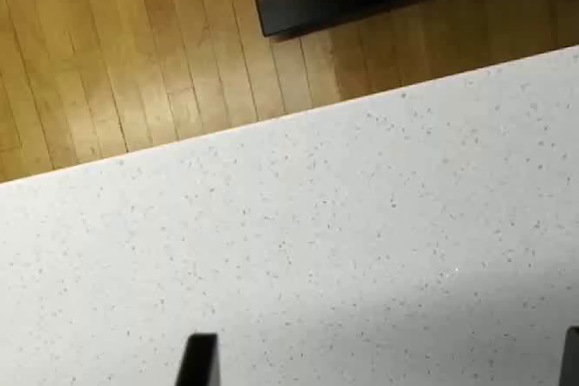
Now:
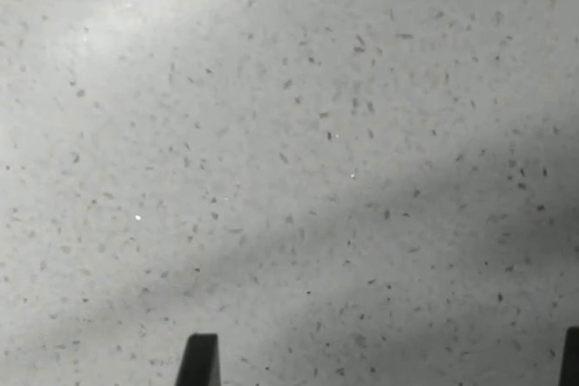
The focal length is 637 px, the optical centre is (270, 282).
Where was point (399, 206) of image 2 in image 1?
[532, 302]
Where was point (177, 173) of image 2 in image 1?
[427, 256]
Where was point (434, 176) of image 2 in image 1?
[553, 293]
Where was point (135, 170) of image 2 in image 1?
[407, 249]
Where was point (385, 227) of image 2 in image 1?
[522, 310]
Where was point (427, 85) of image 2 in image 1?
[563, 251]
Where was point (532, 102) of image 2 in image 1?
out of view
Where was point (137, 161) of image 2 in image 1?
[409, 245]
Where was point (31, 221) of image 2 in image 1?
[342, 258]
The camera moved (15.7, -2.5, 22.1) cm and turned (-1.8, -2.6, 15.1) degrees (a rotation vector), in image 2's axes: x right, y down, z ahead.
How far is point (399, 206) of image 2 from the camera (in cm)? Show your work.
Match in image 1: (532, 302)
Lens distortion: small
Corrected for the turn = (532, 302) rotated by (1.8, 2.6, -15.1) degrees = (560, 208)
Parallax in x = 560 - 399 = 161 px
Pixels from centre = 560 - 270 = 290 px
Depth = (focal length · move right - pixels from centre · move ahead) / parallax = (637 · 15.7 - 290 · 22.1) / 161 = (10000.9 - 6409) / 161 = 3591.9 / 161 = 22.3 cm
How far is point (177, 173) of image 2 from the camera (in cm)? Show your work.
Match in image 1: (427, 256)
Lens distortion: small
Corrected for the turn = (427, 256) rotated by (1.8, 2.6, -15.1) degrees = (443, 191)
Parallax in x = 443 - 177 = 266 px
Pixels from centre = 443 - 270 = 173 px
Depth = (focal length · move right - pixels from centre · move ahead) / parallax = (637 · 15.7 - 173 · 22.1) / 266 = (10000.9 - 3823.3) / 266 = 6177.6 / 266 = 23.2 cm
